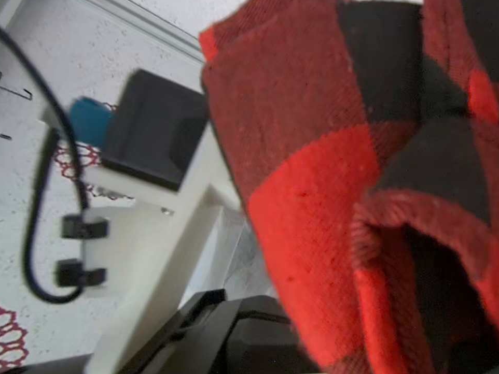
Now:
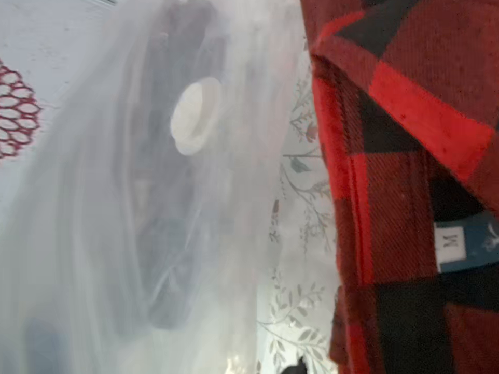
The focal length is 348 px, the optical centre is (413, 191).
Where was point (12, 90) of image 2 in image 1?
hidden
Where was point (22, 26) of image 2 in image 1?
hidden
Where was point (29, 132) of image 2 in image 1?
hidden
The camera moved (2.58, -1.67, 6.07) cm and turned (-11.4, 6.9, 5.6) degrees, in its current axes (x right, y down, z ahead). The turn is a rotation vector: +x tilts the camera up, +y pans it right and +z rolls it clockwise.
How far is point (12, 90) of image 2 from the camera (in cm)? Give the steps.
Match in image 1: hidden, so can't triangulate
Depth by eye ≈ 54.9 cm
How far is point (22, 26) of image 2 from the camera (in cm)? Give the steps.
Match in image 1: hidden, so can't triangulate
Depth by eye ≈ 55.7 cm
